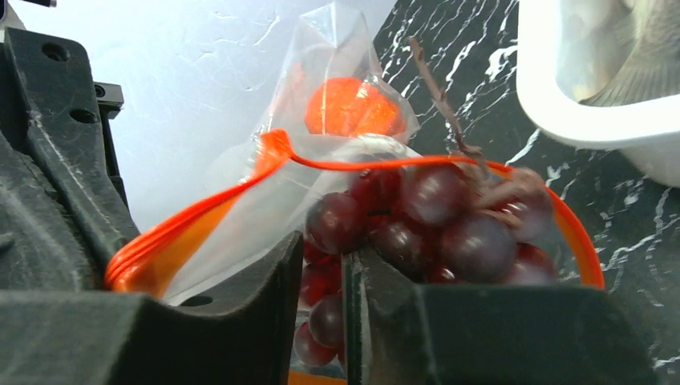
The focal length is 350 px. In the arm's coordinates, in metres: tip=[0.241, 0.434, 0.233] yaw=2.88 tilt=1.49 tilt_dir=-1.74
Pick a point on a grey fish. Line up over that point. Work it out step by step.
Grey fish: at (645, 80)
Going straight down, the gripper lands at: (321, 236)
Error right in the image ≈ 0.124 m
Error up in the image ≈ 0.074 m
Image right, in the arm's axes = (cos(yaw), sin(yaw)) = (cos(2.88), sin(2.88)) = (-0.966, 0.259)
Image up, in the arm's axes = (-sin(yaw), cos(yaw)) = (-0.259, -0.966)
Move = error right × image right + error up × image up = 0.124 × (-0.966, 0.259) + 0.074 × (-0.259, -0.966) = (-0.139, -0.039) m
Target = tip + move = (0.241, 0.434) + (-0.139, -0.039) = (0.102, 0.395) m
Length of the move = √((-0.139)² + (-0.039)²) = 0.144 m
Already lined up (within 0.02 m)? 0.144 ≥ 0.02, so no
